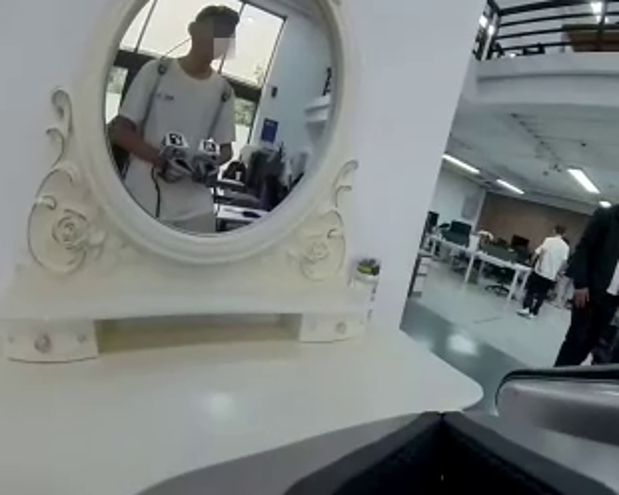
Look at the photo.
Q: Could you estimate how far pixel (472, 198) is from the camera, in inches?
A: Estimated at 182.5 inches.
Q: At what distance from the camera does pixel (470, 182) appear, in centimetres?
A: About 461.2 centimetres from the camera.
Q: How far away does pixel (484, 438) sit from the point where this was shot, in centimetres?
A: It's roughly 6.7 centimetres from the lens.
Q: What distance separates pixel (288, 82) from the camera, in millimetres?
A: Roughly 641 millimetres.
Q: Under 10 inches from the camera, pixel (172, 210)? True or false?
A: False.
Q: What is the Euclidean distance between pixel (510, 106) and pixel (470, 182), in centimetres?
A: approx 227.2 centimetres
